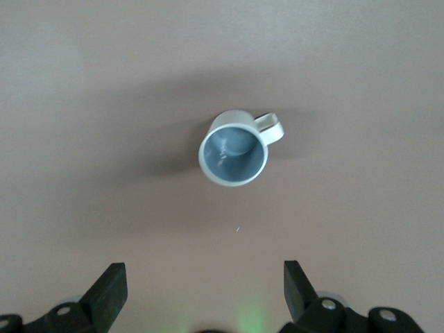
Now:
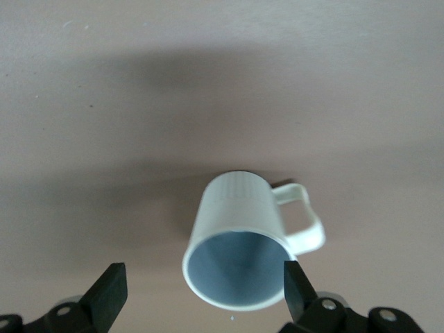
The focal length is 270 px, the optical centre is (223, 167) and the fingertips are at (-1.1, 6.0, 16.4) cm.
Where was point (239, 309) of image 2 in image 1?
[240, 183]
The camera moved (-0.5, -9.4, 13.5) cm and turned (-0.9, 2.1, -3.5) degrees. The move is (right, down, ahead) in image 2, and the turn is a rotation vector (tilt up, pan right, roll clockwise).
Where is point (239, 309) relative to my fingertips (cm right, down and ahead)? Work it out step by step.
In image 1: (240, 183)
Lens distortion: small
Without the rotation = (240, 183) rotated by (0.9, -2.1, 3.5) degrees = (229, 179)
Parallax in y = 179 − 309 = -130 px
Pixels from centre = 179 − 167 = 12 px
Depth = (focal length × move down − pixels from centre × move ahead) / parallax = (270 × (-9.4) − 12 × 13.5) / (-130) = (-2538 − 162) / (-130) = -2700 / (-130) = 20.8 cm
Right of the camera = (x − centre x) × depth / focal length = (239 − 223) × 20.8 / 270 = 1.2 cm
Down from the camera = (y − centre y) × depth / focal length = (309 − 167) × 20.8 / 270 = 10.9 cm
Offset = (right, down, depth) − fingertips = (1.2, 10.9, 20.8) − (-1.1, 6.0, 16.4) = (2.3, 4.9, 4.4) cm
Would the fingertips close on that exact spot? no
